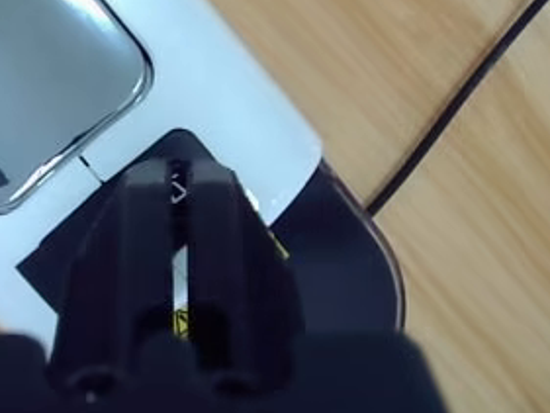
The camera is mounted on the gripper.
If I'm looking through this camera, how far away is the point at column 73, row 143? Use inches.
I'd estimate 4.7 inches.
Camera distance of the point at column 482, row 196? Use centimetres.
Around 37.9 centimetres.
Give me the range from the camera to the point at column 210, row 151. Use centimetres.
It's about 12.7 centimetres away.
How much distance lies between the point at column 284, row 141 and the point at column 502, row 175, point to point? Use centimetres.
Approximately 27.5 centimetres.
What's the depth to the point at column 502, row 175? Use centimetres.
Somewhere near 38.0 centimetres.
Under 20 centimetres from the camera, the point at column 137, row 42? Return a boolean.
true
